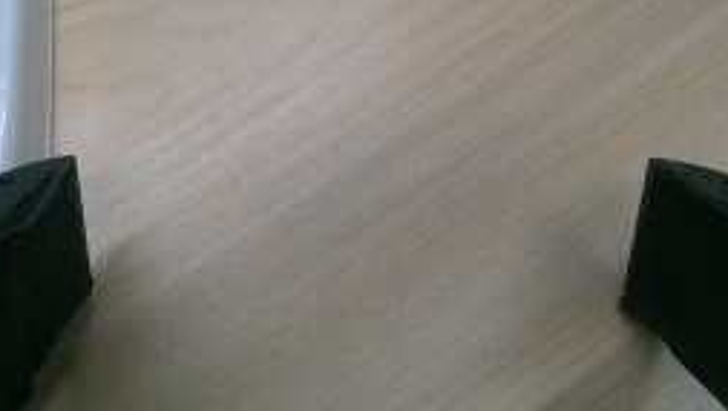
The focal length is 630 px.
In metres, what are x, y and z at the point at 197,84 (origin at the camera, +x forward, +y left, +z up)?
(0.118, 0.033, 0.024)

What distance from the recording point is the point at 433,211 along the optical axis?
11.3 cm

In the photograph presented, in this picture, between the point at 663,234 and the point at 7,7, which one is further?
the point at 7,7

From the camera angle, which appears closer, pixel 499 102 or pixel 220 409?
pixel 220 409

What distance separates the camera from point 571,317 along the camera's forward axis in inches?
4.25

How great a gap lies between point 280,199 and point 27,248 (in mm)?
47

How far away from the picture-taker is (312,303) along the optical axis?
0.343 feet

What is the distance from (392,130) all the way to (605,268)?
0.144 ft

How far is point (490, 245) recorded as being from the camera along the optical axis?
11.1 centimetres

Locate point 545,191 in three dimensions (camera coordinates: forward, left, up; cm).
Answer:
(11.6, -3.2, 0.3)

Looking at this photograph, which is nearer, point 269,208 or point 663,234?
point 663,234

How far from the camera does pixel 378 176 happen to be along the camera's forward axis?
0.375 ft

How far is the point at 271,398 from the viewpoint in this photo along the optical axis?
0.099 meters

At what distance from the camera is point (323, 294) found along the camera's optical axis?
10.5cm

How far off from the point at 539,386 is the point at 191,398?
2.15 inches

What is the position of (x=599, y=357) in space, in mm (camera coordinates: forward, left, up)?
(106, -37, -24)

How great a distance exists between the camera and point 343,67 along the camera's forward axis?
122 millimetres

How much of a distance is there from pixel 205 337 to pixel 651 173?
7.0 cm

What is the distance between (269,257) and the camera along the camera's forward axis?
0.351 feet

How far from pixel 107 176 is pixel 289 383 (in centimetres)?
4.9

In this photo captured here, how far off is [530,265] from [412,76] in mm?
42
